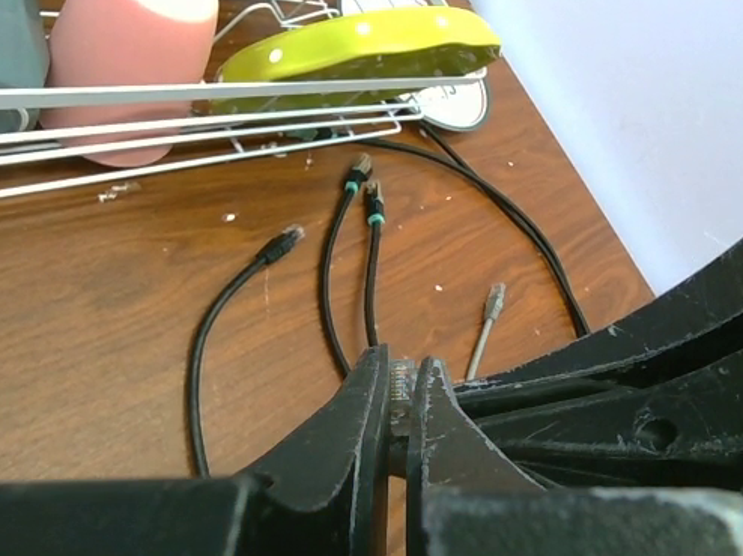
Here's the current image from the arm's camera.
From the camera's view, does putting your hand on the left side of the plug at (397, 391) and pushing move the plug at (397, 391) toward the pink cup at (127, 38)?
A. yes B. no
B.
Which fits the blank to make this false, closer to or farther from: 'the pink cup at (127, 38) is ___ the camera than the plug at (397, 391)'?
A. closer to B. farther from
A.
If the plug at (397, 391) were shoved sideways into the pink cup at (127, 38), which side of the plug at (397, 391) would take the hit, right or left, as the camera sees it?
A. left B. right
A.
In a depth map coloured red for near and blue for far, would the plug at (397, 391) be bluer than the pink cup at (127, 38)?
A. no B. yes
A.
